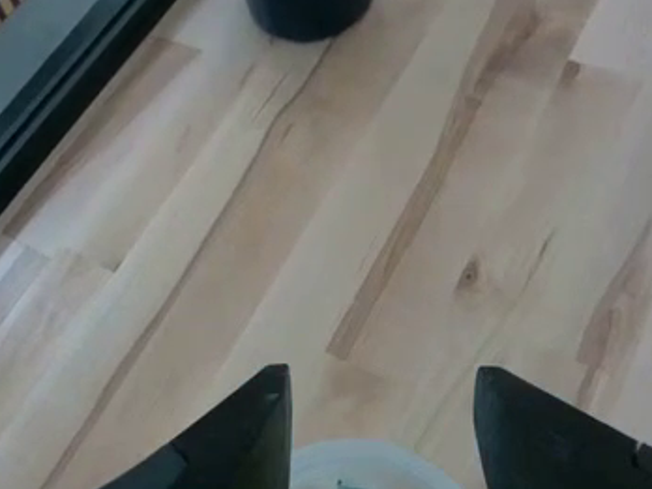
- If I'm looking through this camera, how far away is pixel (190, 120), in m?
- Around 0.390 m.
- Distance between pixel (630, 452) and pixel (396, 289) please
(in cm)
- Close to 24.0 cm.
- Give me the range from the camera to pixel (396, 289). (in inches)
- Looks like 12.2 in.
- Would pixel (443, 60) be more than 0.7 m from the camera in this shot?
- No.
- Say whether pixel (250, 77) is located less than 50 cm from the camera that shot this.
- Yes.
